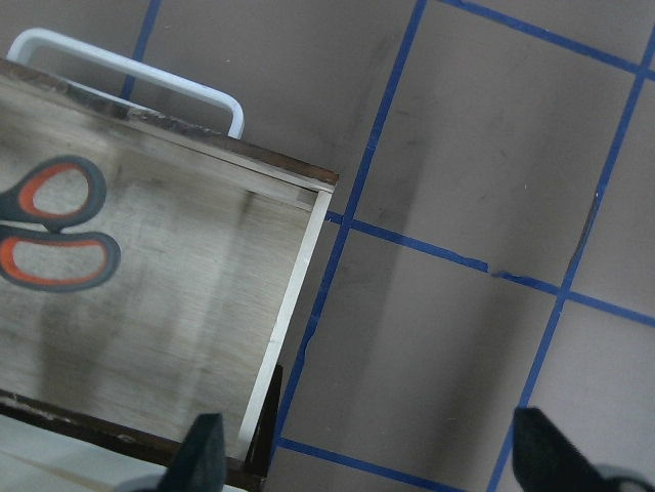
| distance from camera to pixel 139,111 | 11.8 inches |
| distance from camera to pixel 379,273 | 19.1 inches |
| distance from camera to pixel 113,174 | 14.2 inches |
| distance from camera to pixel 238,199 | 14.5 inches |
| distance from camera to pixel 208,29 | 18.1 inches |
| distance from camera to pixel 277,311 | 14.4 inches |
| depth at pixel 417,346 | 19.4 inches |
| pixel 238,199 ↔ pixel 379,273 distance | 7.1 inches |
